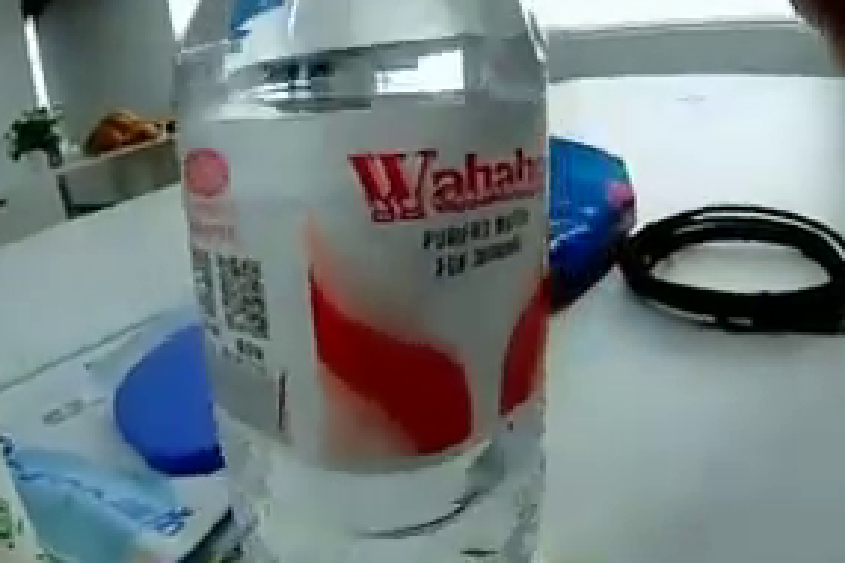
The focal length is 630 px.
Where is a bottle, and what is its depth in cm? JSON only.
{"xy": [363, 48], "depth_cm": 7.7}
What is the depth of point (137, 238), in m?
0.635
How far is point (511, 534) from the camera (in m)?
0.106
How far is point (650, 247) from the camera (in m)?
0.340
